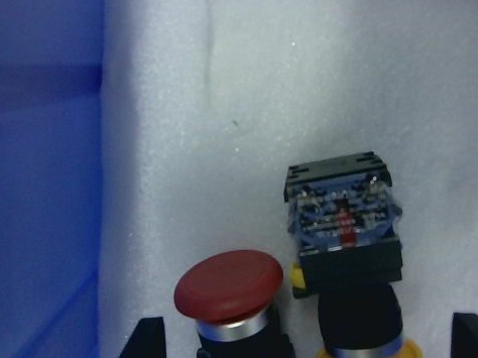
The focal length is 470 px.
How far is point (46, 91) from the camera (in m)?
0.157
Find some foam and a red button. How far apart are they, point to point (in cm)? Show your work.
Foam: at (266, 51), depth ≈ 19.0 cm
Red button: at (230, 285), depth ≈ 17.8 cm
Difference in the image plane ≈ 9.3 cm
Depth difference = 19.0 - 17.8 = 1.2 cm
Straight-line distance = sqrt(difference in the image plane^2 + depth difference^2) = sqrt(9.3^2 + 1.2^2) = 9.4 cm
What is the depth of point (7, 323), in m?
0.144
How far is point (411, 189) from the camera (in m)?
0.201
